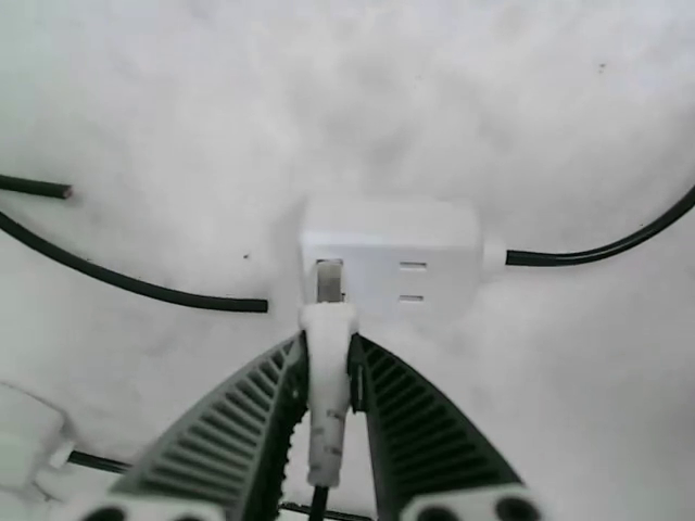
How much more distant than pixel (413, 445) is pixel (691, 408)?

My estimate is 14.9 centimetres.

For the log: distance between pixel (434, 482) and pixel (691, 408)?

Approximately 22.4 centimetres.

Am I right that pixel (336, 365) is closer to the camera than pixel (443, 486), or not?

no

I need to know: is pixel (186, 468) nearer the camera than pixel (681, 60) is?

yes

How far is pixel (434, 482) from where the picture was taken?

Depth: 8.2 centimetres.

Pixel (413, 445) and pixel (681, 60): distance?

Best guess: 15.5 centimetres.

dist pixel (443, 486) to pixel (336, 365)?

About 4.3 centimetres apart.

